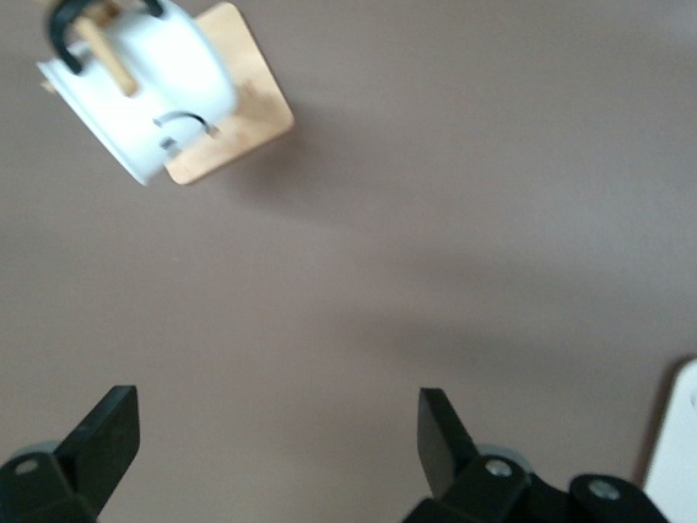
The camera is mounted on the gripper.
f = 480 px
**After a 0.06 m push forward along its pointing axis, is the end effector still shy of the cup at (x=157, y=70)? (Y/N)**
Y

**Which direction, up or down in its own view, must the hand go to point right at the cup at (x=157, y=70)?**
up

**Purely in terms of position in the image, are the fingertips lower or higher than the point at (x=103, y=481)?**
higher

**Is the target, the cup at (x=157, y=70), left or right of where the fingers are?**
left

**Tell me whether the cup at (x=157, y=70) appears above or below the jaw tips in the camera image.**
above

